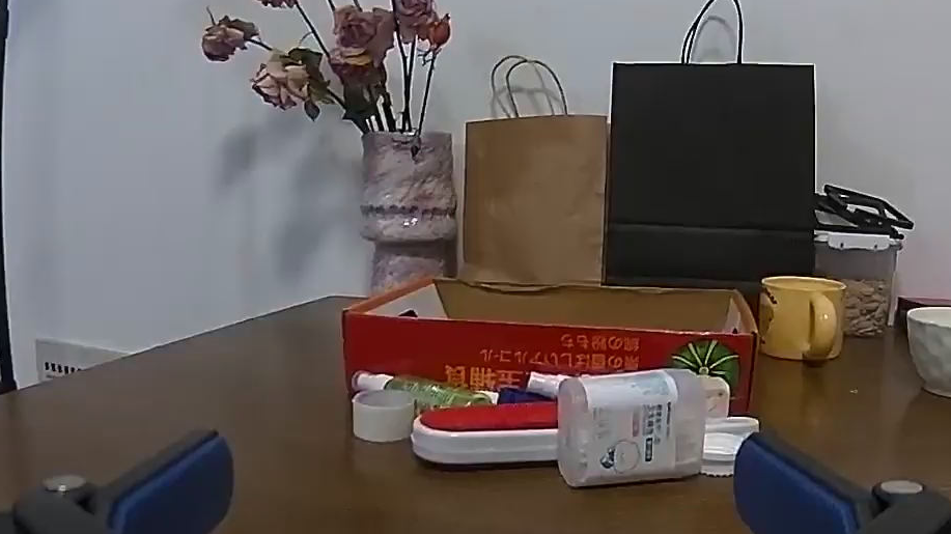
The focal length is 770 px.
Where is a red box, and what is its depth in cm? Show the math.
Position in the image: (458, 333)
Endpoints: (342, 321), (755, 353)
Apparent span = √((755 − 342)² + (353 − 321)²) = 414 px
Physical span ≈ 32.9 cm
Distance from the camera = focal length × physical span ÷ apparent span = 770 × 32.9 ÷ 414 = 61.2 cm
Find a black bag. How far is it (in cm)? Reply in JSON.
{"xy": [711, 146], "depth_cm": 89.4}
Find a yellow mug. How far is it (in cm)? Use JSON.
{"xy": [804, 329], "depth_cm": 74.4}
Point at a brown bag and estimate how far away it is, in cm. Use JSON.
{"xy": [533, 184], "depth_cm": 101.9}
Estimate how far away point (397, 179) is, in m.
1.012
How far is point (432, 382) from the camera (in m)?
0.597
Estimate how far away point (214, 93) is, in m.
1.242
